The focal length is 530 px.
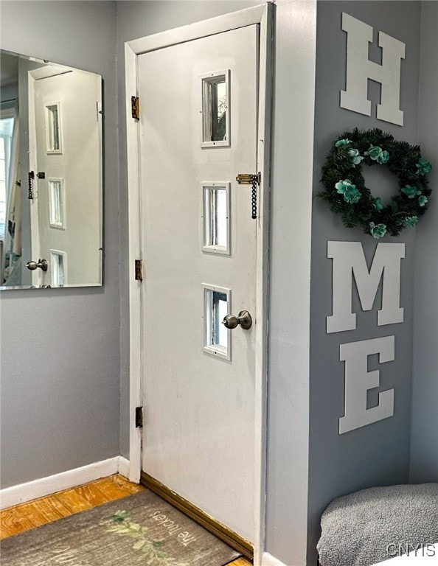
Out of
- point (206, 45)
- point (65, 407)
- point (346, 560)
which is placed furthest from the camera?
point (65, 407)

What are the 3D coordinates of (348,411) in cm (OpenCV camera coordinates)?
(46, 46, 189)

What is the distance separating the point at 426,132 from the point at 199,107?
891 millimetres

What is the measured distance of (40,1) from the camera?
2.27 meters

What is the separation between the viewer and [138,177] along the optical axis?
244 centimetres

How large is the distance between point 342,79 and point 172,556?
1849 millimetres

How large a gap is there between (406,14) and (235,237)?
1.06m

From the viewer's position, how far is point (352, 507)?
1.78 metres

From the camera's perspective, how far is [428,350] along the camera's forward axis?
6.92 feet

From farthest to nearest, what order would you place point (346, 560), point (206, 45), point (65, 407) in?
point (65, 407) → point (206, 45) → point (346, 560)

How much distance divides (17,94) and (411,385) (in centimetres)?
205

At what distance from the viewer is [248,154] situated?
6.26 feet

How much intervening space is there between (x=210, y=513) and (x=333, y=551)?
0.67 m

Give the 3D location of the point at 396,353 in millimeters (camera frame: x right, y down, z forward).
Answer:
(697, 277, 2074)

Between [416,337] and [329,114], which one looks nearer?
[329,114]

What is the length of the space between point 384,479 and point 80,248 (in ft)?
5.40

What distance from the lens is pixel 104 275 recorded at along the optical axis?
2.59m

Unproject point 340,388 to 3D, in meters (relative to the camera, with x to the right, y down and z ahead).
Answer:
(0.43, 0.37, 1.86)

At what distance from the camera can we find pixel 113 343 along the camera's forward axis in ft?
8.71

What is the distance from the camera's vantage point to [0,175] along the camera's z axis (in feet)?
7.34

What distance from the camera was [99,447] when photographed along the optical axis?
2645 mm

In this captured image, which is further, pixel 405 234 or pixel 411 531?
pixel 405 234

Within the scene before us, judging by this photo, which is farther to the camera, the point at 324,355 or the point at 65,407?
the point at 65,407
